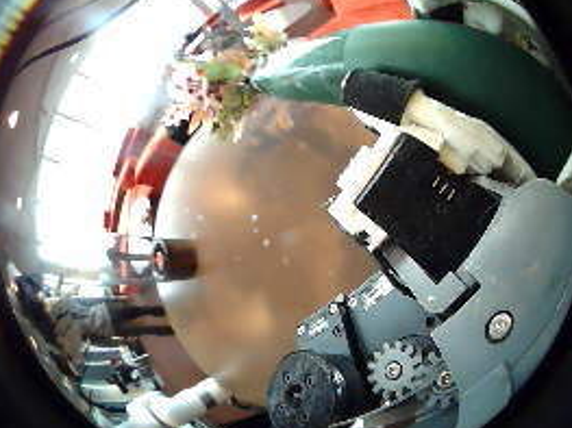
Determine whether the surface at (162, 107) or the surface at (272, 270) is closer to the camera.
[A] the surface at (162, 107) [B] the surface at (272, 270)
B
Give me the depth of the surface at (368, 261).
[A] 96 centimetres [B] 194 centimetres [C] 48 centimetres [D] 24 centimetres
D
What is the Euclidean distance between the surface at (314, 166) and the surface at (325, 109)?
[A] 8 centimetres [B] 13 centimetres [C] 21 centimetres
B
Given the surface at (325, 109) and the surface at (188, 174), return the one closer to the camera.
[A] the surface at (188, 174) [B] the surface at (325, 109)
B
How far into the scene is the surface at (314, 166), counting from the camera?
[A] 10 centimetres [B] 5 centimetres [C] 17 centimetres [D] 29 centimetres
D
Camera distance of the surface at (164, 220)?
[A] 54 centimetres [B] 118 centimetres
A
